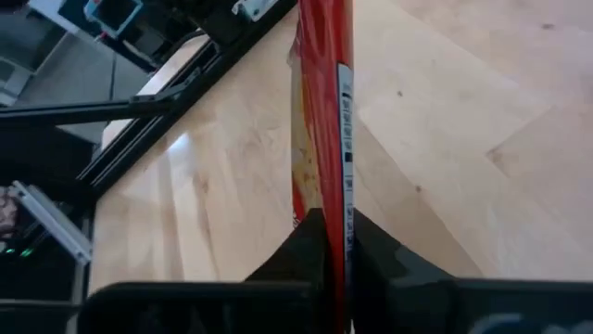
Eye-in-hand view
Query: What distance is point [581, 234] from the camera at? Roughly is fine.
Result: 6 inches
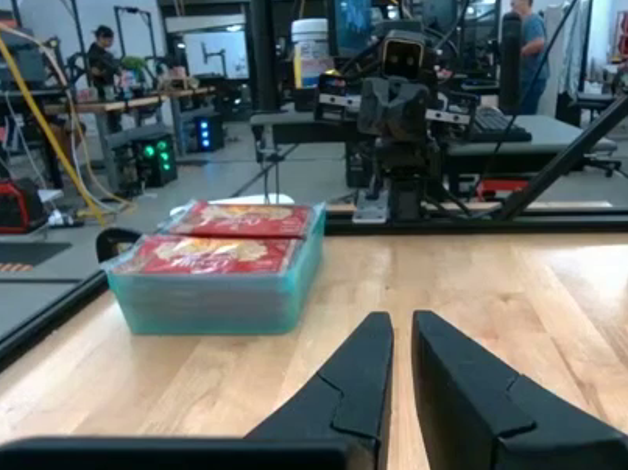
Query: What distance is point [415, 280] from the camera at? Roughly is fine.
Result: 23 inches
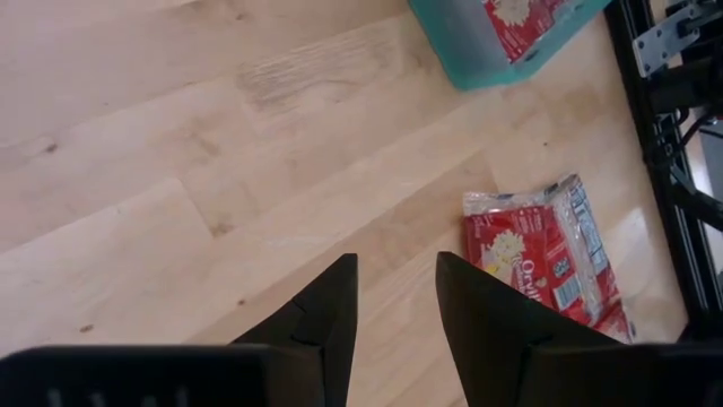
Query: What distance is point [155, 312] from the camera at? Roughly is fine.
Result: 9 inches
